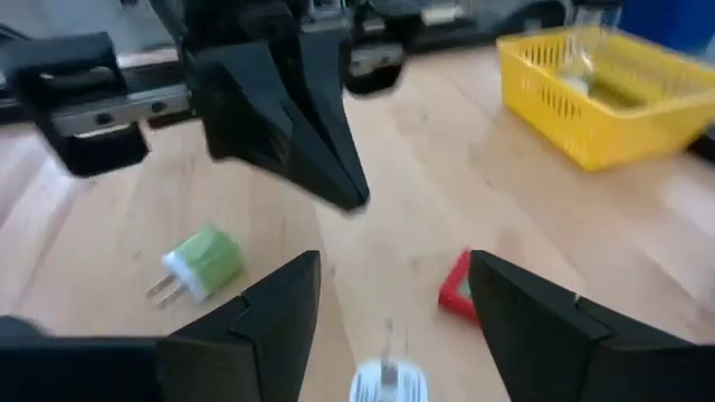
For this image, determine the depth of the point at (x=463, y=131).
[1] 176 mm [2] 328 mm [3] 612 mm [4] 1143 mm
2
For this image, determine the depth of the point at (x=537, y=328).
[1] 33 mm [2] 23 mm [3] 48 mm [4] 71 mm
4
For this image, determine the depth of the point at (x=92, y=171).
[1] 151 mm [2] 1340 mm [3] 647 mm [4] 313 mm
1
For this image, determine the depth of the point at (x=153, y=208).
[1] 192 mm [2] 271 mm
2
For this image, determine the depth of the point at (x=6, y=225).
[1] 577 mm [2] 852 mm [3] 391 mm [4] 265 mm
4
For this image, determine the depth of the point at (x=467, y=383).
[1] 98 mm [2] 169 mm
2
